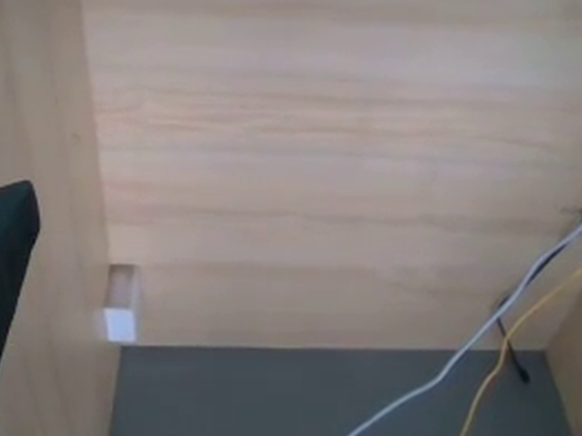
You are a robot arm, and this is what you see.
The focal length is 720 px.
the point at (417, 80) range from camera (cm) = 88.8
the point at (285, 62) range from camera (cm) = 85.5
the point at (391, 258) range from camera (cm) = 111.0
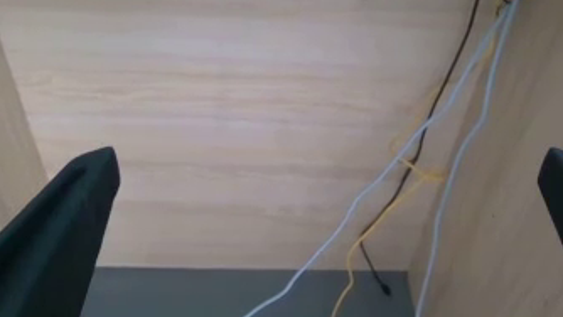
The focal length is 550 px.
the point at (157, 149) range from camera (cm) = 101.8
the point at (334, 137) range from camera (cm) = 100.5
the point at (521, 81) range from camera (cm) = 78.1
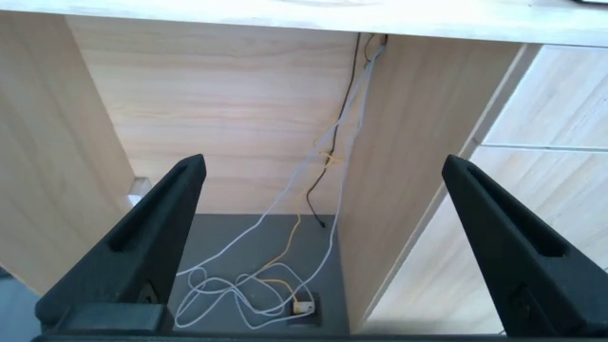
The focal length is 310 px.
the point at (252, 93) range from camera (cm) = 90.1
the point at (422, 261) range from camera (cm) = 62.1
the point at (314, 233) range from camera (cm) = 124.4
